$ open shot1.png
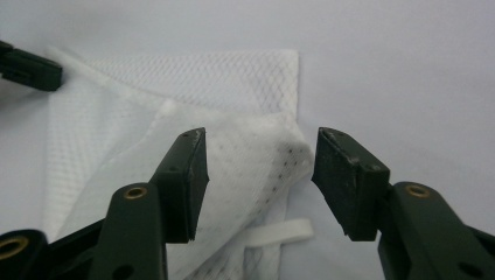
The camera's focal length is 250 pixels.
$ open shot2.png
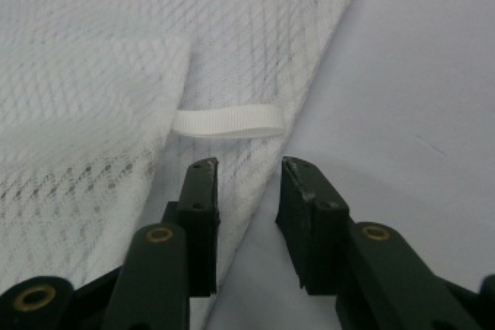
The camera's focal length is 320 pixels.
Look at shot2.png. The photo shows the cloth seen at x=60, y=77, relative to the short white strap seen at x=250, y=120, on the left.
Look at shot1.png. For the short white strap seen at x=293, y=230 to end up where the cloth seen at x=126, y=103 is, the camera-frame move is 13.5cm to the left, 8.6cm up and 7.7cm forward.
